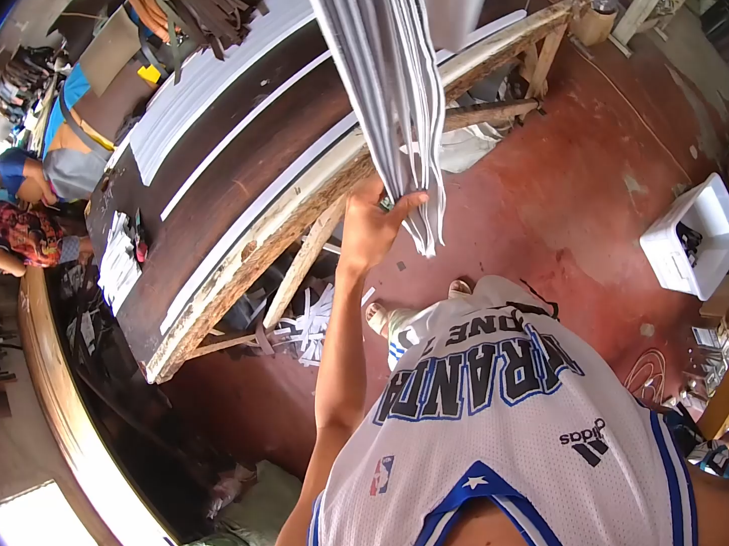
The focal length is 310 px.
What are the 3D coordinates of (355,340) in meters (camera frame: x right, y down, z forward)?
(-0.012, 0.085, 0.382)

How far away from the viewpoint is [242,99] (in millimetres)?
689

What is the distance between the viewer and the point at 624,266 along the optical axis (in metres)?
1.17

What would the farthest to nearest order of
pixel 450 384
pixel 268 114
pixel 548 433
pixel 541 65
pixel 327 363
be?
pixel 541 65
pixel 268 114
pixel 327 363
pixel 450 384
pixel 548 433

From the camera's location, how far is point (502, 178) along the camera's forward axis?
1323 millimetres

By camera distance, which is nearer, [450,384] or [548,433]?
[548,433]

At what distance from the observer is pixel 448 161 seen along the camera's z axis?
50.36 inches

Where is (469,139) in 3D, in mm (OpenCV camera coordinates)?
(435, -574, 1180)

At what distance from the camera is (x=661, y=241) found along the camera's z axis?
0.93 meters

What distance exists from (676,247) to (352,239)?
1446mm

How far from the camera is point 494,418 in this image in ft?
0.71

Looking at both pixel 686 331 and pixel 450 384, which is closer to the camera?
pixel 450 384

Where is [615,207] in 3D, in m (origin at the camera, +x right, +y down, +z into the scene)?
(1.290, -0.353, 1.194)

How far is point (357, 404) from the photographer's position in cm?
39.6

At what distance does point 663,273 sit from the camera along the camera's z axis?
1014 millimetres

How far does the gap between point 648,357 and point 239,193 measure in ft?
6.43

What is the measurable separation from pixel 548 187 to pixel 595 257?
42.4 centimetres

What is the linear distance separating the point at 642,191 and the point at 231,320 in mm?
2389

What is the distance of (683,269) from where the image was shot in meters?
0.83

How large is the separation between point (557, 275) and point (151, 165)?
5.479 ft

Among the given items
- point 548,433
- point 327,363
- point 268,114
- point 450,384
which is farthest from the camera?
point 268,114

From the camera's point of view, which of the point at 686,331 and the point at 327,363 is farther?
the point at 686,331

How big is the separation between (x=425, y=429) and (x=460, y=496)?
93 mm
